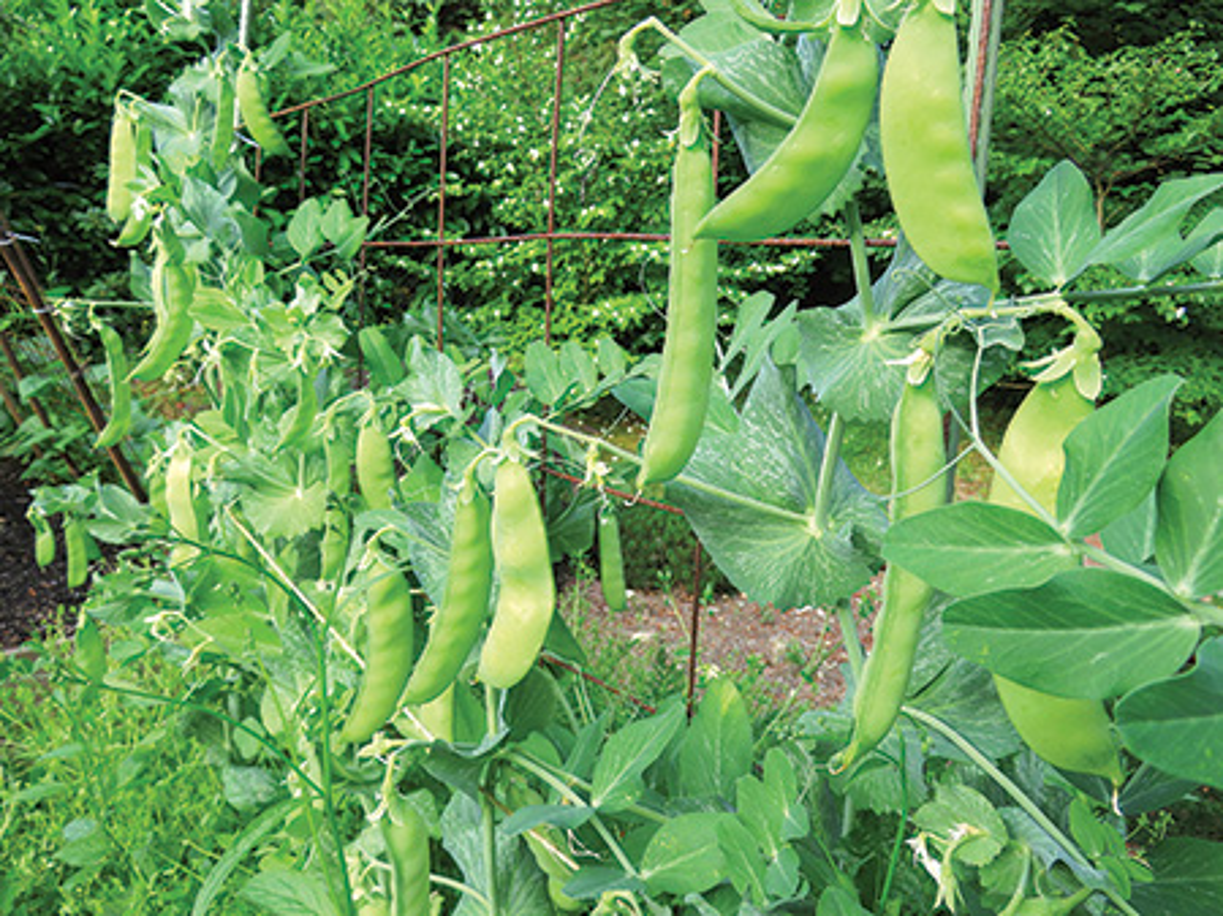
is the camera less than 30 inches away from point (x=751, y=468)
True or false?

True.

Depth check: is the pea leaf seen at (x=1074, y=634) in front of the snow pea pod seen at (x=686, y=308) from the camera's point of view? True or false?

True.

Which sits further from the lens, point (x=729, y=748) or the green pea pod seen at (x=1039, y=482)? Tell me briefly.

Probably point (x=729, y=748).

Please estimate how far the green pea pod seen at (x=1039, y=482) lies from point (x=729, y=748). Roughly is fine. Tell me briefly.

Around 8 inches, point to point.

Depth reading at point (x=512, y=463)? Roughly is fine. Tell me briefly.

Around 15 inches.

Give me the range from the camera to point (x=770, y=213). Roughly is fine. Tell me briefly.

It's 11 inches away.

Estimate the distance that separates the snow pea pod seen at (x=686, y=308) and the pea leaf seen at (x=1074, y=634). Roughly is fine. Tell me briefly.

~4 inches

Any idea how far point (x=512, y=463) is from point (x=751, y=468)? Roughly is fine. Tell me briefly.

Around 3 inches.

